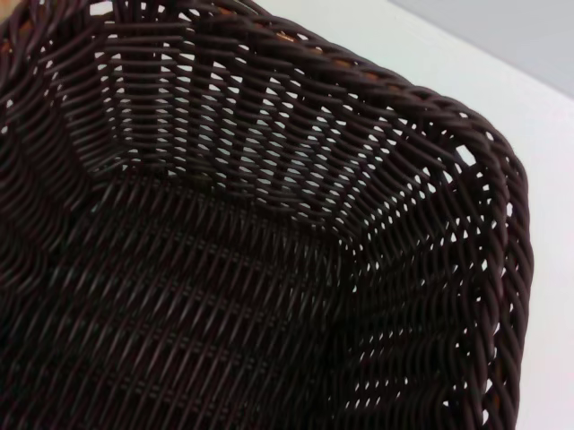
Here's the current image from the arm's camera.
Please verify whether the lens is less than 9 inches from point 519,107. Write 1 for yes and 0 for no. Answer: 0
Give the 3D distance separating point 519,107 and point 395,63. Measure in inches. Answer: 4.1 inches
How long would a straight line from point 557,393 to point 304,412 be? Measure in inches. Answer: 5.6 inches
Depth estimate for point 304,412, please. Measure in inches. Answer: 10.5 inches
